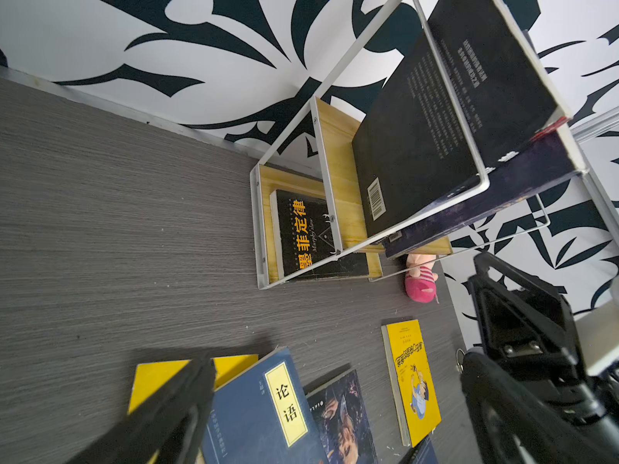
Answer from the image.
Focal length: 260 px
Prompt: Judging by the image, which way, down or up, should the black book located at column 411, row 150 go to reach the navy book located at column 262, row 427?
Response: down

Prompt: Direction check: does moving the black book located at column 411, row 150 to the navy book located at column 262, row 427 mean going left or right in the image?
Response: left

